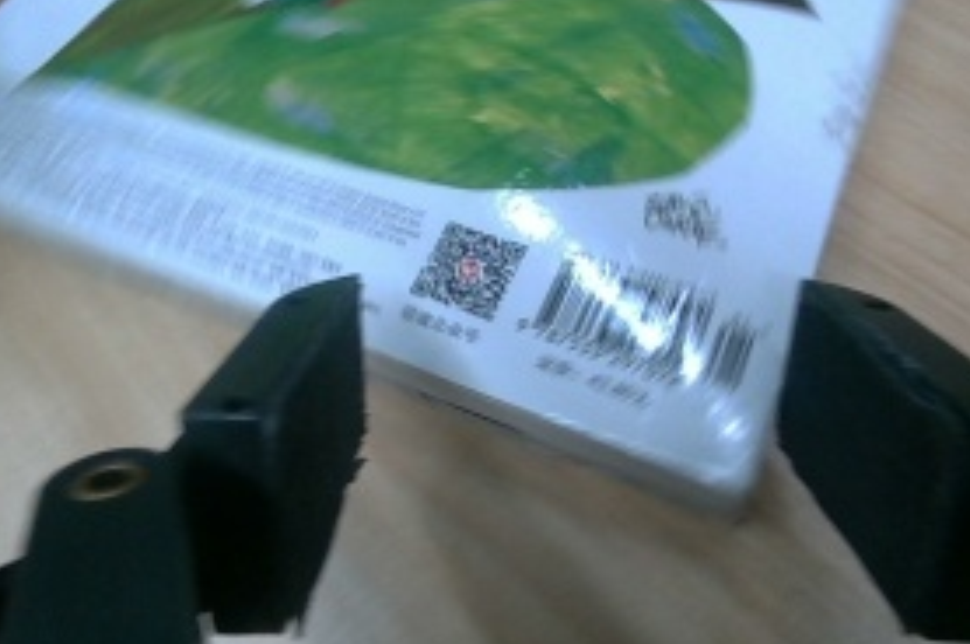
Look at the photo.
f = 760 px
### Suppose someone exchanges the positions of the QR code and the barcode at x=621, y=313; where would the QR code sit relative to the barcode in the photo, right or left?
Right.

### Turn this picture upside down. Is the barcode then on the right or left of the QR code?
Left.

